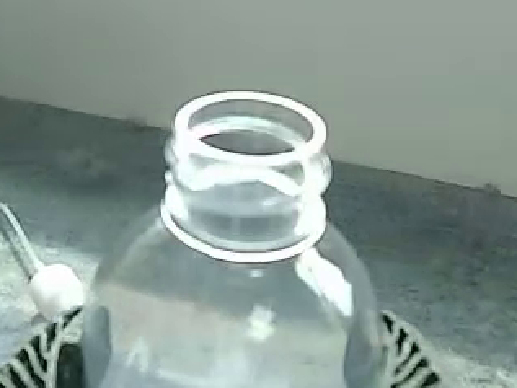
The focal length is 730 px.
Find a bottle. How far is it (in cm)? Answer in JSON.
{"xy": [237, 346], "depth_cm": 9.9}
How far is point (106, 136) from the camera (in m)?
0.506
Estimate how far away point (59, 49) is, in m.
0.544
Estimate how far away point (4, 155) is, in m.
0.475
